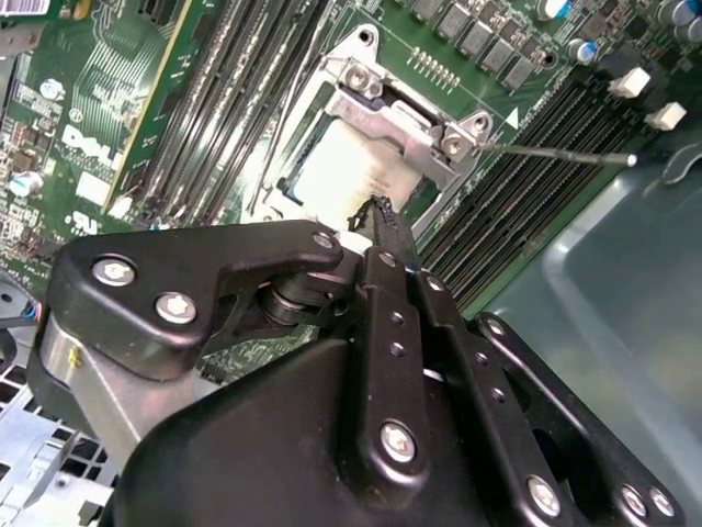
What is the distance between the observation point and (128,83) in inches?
6.63

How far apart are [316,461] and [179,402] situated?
0.02 metres

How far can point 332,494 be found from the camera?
0.06 m

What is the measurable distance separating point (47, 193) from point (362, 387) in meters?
0.19

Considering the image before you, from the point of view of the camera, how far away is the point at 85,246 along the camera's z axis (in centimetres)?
7.2

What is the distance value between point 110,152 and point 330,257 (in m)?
0.13

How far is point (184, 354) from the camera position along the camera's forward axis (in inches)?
2.70

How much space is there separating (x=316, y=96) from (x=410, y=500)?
14.7 centimetres

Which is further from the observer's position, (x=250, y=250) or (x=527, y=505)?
(x=250, y=250)

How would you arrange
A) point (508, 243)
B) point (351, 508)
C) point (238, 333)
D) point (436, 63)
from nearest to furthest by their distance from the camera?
point (351, 508) < point (238, 333) < point (436, 63) < point (508, 243)

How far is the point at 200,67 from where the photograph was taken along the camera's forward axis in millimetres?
162

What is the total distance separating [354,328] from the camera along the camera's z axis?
96 millimetres

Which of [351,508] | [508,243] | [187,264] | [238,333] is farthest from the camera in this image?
[508,243]

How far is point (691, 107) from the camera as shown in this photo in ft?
0.55

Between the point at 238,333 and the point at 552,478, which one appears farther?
the point at 238,333

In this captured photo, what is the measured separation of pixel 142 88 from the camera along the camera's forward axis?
0.17 meters

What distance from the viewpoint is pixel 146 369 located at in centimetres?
6.8

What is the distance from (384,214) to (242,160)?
2.62 inches

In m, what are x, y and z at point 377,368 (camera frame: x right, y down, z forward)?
(0.005, 0.019, 0.076)

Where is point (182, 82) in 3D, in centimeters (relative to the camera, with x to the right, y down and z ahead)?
(-6.1, -6.5, 15.8)

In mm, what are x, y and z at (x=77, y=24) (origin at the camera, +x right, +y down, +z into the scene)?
(-100, -86, 158)

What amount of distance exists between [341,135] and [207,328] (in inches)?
4.61

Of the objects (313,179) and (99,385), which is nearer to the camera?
(99,385)
